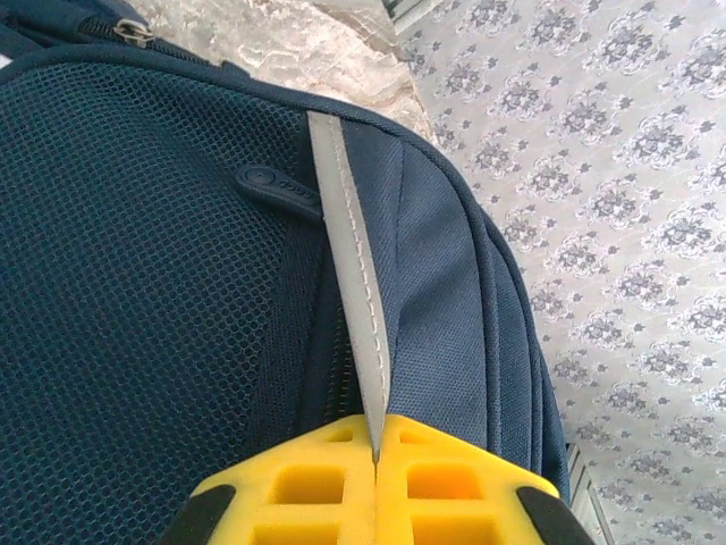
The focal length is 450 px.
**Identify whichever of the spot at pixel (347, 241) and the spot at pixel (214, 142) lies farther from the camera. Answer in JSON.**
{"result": "spot at pixel (214, 142)"}

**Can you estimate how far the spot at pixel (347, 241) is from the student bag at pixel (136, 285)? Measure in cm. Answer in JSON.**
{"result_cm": 5.8}

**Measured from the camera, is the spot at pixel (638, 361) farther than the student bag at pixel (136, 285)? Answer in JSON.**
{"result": true}

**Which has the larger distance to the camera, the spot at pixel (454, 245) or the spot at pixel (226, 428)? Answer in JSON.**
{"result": "spot at pixel (454, 245)"}

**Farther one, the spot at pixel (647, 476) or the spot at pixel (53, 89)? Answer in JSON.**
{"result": "spot at pixel (647, 476)"}

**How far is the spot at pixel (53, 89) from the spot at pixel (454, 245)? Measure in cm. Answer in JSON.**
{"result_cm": 12.8}

